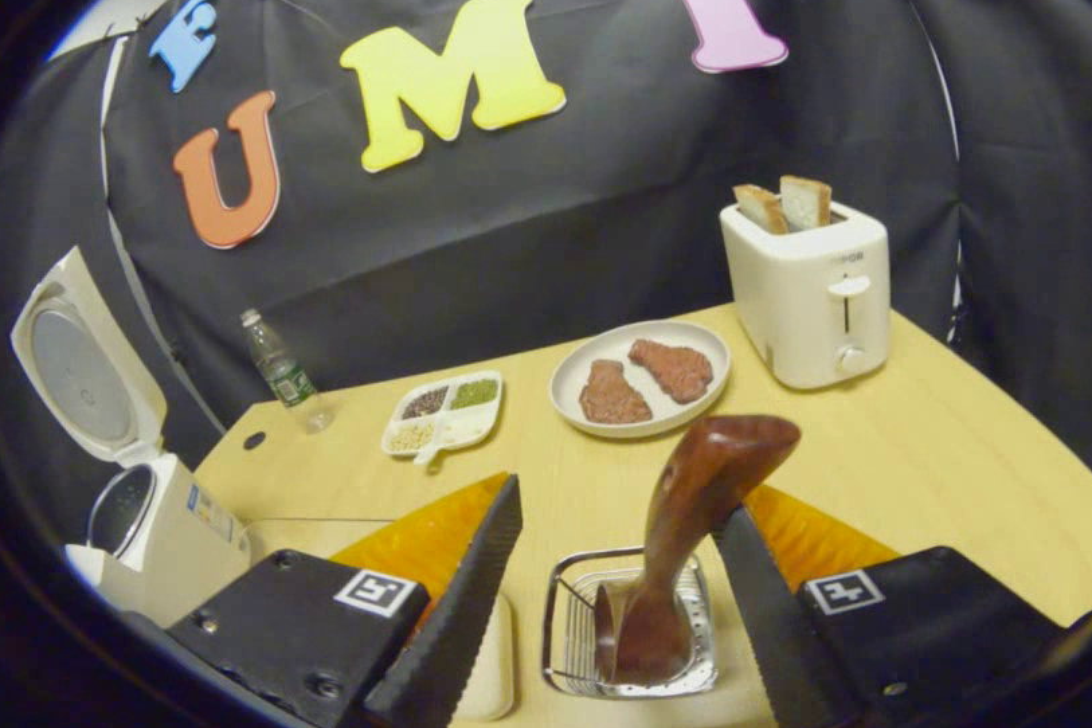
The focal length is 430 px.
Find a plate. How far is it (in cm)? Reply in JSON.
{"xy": [669, 332], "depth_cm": 53.2}
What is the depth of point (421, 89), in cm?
56.2
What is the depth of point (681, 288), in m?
0.703
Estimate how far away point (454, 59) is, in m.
0.550
